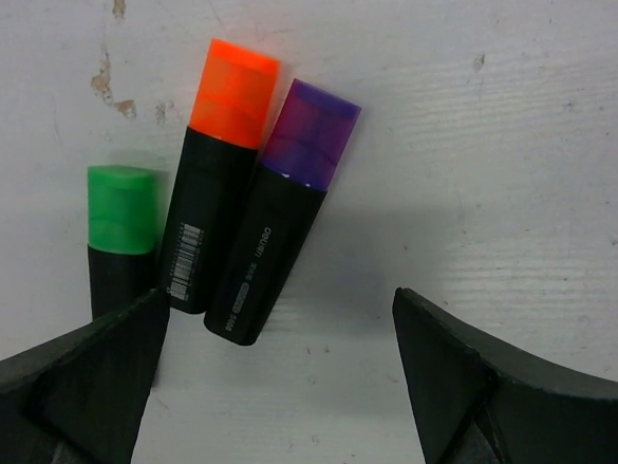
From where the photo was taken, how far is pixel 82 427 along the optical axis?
0.294ft

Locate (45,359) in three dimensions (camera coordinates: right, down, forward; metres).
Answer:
(-0.055, 0.026, 0.085)

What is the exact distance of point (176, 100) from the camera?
160 mm

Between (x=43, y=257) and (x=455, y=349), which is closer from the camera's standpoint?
(x=455, y=349)

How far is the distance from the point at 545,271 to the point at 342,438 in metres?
0.112

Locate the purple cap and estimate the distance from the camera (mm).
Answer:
[311, 133], 141 mm

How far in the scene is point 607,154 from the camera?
0.143m

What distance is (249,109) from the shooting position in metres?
0.145

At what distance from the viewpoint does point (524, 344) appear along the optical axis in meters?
0.163

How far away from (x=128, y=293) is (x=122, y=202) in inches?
1.49

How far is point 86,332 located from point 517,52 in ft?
0.518

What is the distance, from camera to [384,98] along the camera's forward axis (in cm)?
14.9

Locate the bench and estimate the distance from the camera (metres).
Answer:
[512, 128], 0.145 metres

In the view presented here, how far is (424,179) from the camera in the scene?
15.4 centimetres

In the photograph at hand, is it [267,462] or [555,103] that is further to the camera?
[267,462]

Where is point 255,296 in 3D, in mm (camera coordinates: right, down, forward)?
(-21, 25, 161)

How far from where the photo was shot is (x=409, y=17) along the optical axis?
0.142 meters

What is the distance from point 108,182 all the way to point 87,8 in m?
0.068
